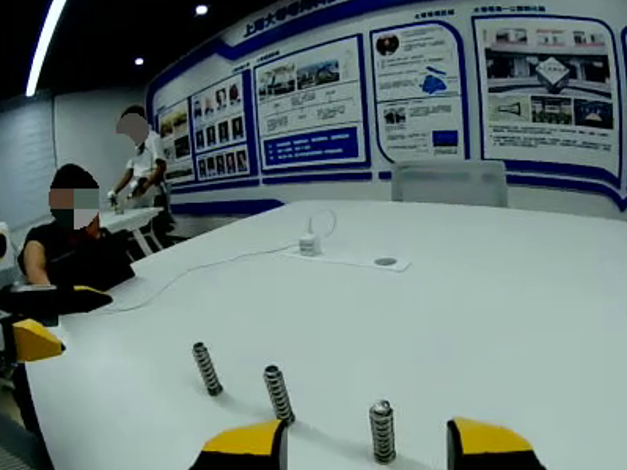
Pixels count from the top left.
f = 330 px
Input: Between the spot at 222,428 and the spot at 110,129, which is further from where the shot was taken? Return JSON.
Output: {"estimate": "spot at 110,129"}
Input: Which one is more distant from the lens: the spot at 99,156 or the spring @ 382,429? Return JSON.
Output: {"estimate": "spot at 99,156"}
